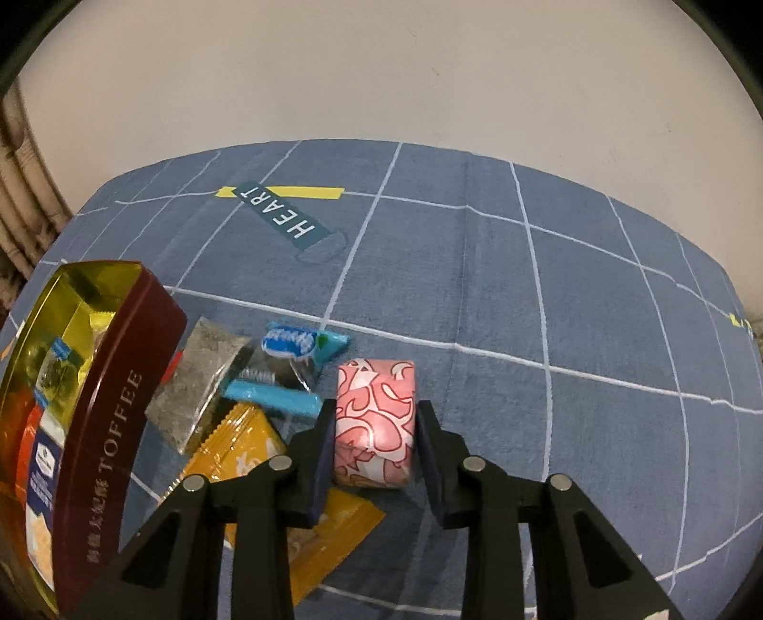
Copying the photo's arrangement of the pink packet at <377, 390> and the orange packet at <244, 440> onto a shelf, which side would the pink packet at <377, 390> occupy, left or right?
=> right
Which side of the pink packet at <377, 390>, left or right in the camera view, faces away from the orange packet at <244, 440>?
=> right
